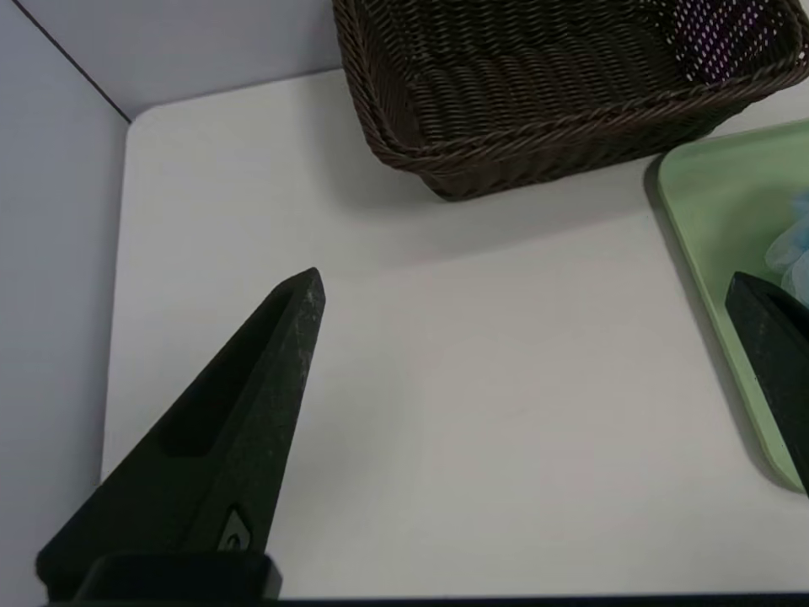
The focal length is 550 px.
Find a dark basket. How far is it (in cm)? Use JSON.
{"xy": [517, 91], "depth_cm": 46.3}
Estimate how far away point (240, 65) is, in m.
0.476
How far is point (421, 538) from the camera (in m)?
0.335
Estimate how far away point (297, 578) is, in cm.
33.0
